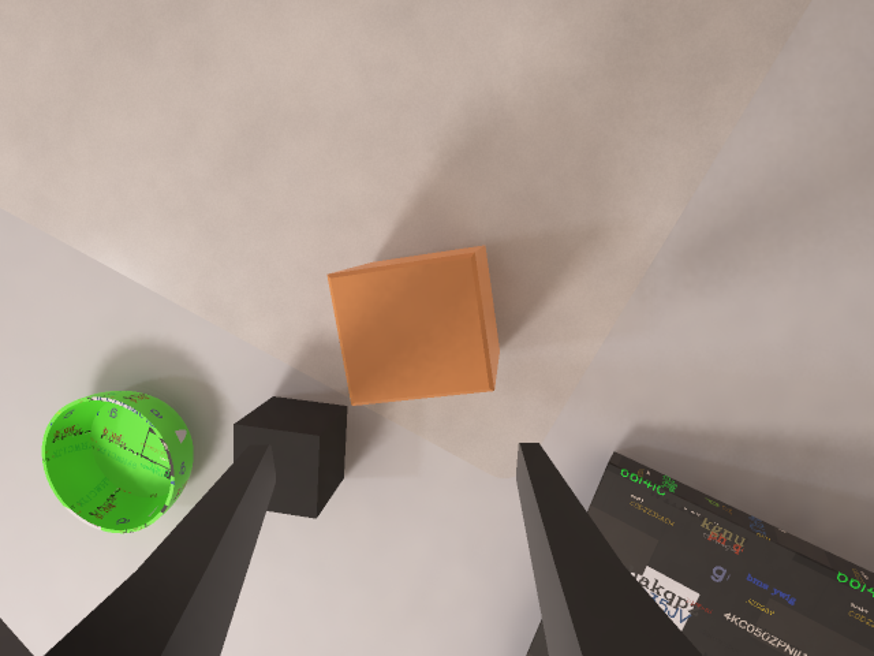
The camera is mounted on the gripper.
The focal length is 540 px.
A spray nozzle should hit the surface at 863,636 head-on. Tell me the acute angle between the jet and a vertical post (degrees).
19°

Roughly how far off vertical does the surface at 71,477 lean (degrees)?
8°

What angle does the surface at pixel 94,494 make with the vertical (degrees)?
14°

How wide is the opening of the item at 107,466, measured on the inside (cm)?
5.7 centimetres

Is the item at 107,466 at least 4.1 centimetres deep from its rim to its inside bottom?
nope

